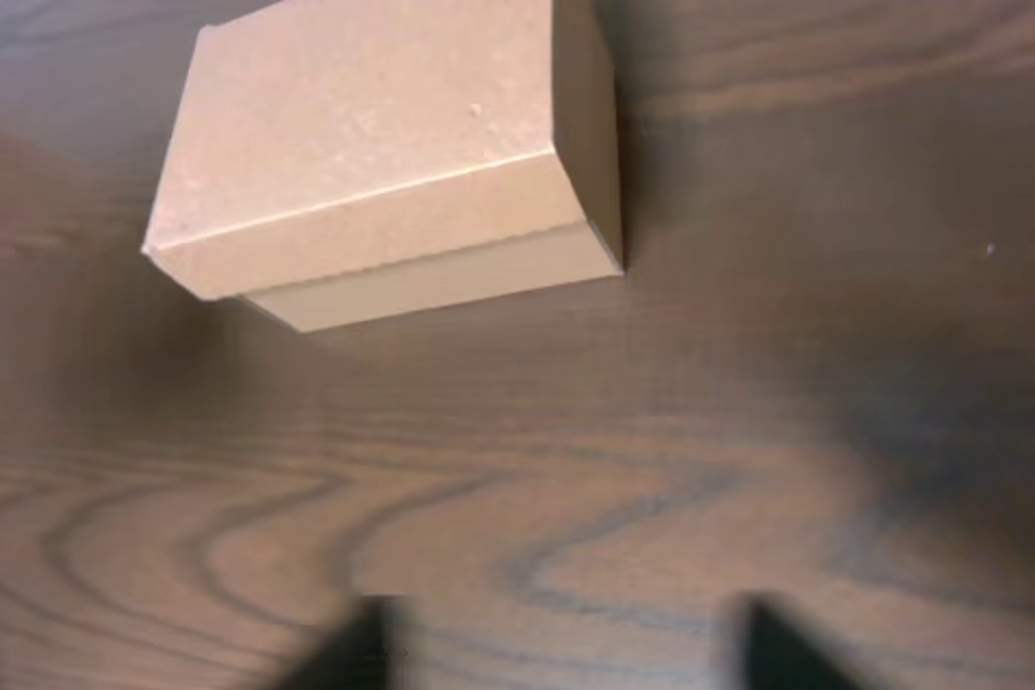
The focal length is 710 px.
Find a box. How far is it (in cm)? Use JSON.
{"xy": [389, 181], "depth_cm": 27.0}
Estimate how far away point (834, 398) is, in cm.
28.9
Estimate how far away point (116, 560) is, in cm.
40.0
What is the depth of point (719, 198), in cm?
33.8
